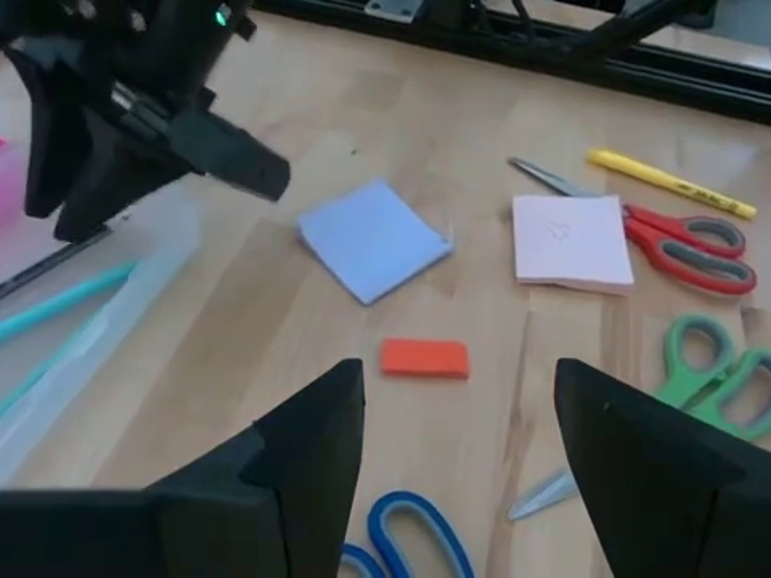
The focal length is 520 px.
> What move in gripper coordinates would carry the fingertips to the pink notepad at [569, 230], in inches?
3.8 inches right, 1.0 inches down, 10.1 inches forward
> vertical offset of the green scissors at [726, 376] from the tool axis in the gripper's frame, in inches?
3.7 inches down
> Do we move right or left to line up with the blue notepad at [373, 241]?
left
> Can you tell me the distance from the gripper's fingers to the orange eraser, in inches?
7.2 inches
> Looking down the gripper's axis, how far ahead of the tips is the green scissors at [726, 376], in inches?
6.8 inches
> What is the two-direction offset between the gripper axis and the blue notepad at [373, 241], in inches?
1.5 inches left, 1.2 inches down
